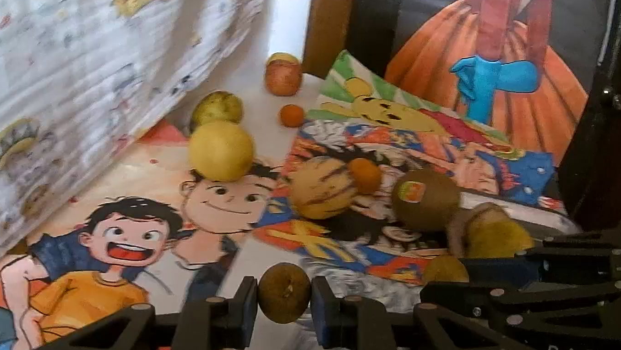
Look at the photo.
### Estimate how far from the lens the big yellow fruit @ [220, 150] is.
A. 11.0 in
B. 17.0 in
A

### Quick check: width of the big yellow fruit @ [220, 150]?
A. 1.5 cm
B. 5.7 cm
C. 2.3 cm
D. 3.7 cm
B

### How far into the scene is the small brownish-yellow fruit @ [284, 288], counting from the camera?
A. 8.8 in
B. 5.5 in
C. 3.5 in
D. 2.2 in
B

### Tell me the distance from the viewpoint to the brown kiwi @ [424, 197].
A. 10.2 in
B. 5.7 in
A

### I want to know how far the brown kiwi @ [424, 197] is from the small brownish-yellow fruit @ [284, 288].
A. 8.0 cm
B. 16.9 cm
B

